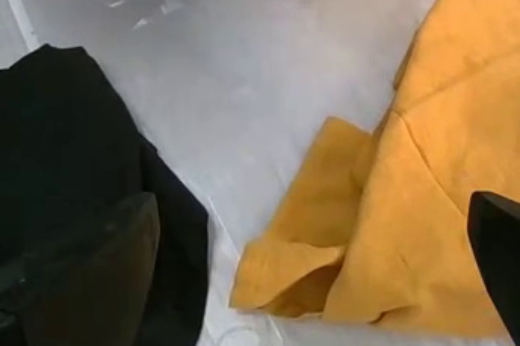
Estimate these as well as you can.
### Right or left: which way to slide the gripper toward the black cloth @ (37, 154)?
left

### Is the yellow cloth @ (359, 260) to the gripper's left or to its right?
right

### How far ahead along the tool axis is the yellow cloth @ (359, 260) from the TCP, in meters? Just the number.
0.131

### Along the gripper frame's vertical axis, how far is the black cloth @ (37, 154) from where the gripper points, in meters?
down 0.070

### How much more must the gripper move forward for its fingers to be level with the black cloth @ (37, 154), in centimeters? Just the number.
19.2

